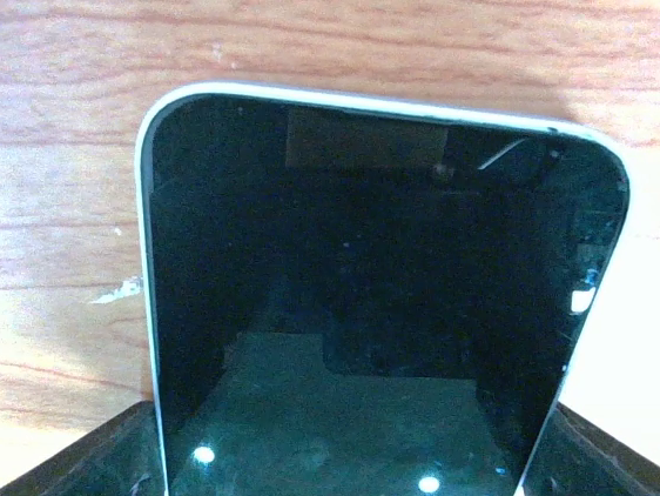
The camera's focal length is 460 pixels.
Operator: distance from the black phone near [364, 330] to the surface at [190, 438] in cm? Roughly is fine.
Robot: About 4 centimeters apart.
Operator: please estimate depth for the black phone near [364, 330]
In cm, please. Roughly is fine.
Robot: Depth: 8 centimeters.
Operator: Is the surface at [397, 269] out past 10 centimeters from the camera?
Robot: no
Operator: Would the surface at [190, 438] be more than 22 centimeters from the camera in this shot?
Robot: no
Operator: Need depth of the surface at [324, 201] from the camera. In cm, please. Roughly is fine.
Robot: The camera is 7 centimeters from the surface at [324, 201].
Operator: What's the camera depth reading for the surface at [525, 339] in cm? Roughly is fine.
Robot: Maybe 8 centimeters.
